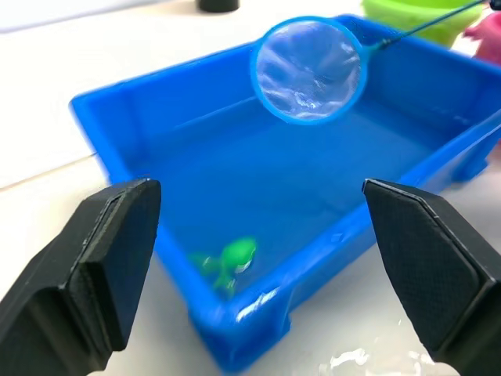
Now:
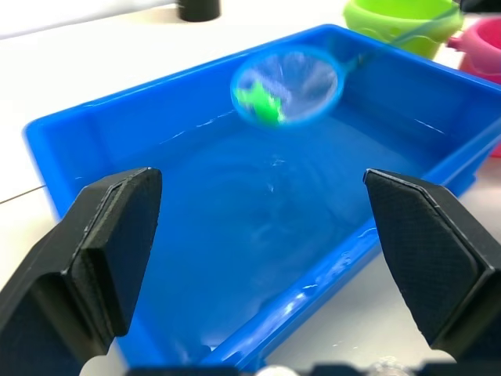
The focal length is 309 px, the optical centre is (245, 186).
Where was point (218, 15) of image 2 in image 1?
[237, 7]
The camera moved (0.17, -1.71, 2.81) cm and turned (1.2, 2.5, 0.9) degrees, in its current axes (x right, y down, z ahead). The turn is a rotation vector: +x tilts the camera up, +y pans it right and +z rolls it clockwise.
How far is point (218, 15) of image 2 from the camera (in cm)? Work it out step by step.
In image 1: (237, 7)
Lens distortion: small
Without the rotation = (237, 7) rotated by (-1.2, -2.5, -0.9) degrees = (221, 15)
Parallax in x = 221 - 218 = 3 px, too small to triangulate
Estimated depth: about 55.4 cm
